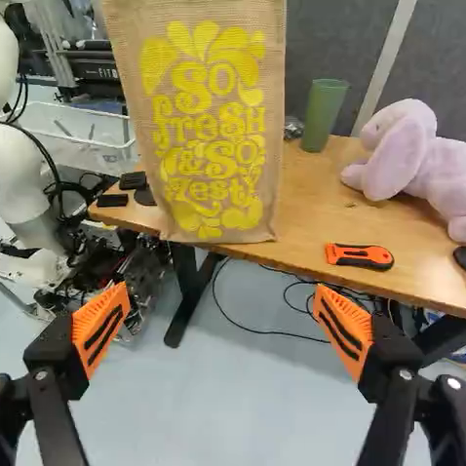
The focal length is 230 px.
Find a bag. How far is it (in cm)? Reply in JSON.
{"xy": [207, 144], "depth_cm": 32.4}
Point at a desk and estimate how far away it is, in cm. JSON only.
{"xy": [304, 222], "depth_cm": 47.5}
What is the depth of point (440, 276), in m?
0.382
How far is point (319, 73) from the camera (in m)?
0.766
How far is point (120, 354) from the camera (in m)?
0.975
